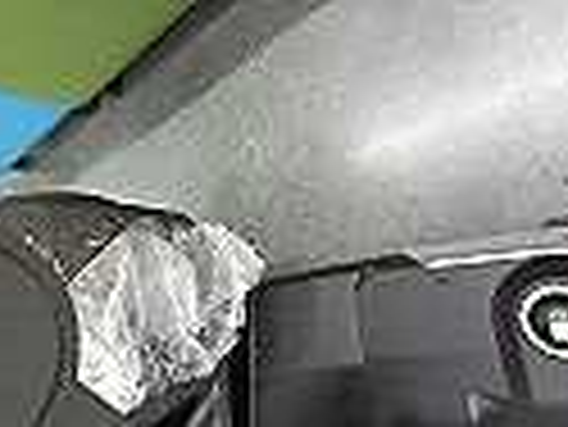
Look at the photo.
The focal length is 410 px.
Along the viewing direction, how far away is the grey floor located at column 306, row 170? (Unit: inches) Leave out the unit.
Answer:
30.6
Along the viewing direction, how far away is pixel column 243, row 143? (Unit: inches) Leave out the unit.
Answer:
34.5
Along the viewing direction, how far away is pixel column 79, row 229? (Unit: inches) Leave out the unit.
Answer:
17.6
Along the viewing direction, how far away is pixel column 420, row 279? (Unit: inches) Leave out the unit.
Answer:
14.6
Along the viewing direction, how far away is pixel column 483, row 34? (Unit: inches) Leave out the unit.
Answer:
24.0
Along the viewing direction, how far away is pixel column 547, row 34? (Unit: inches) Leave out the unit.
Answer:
22.1
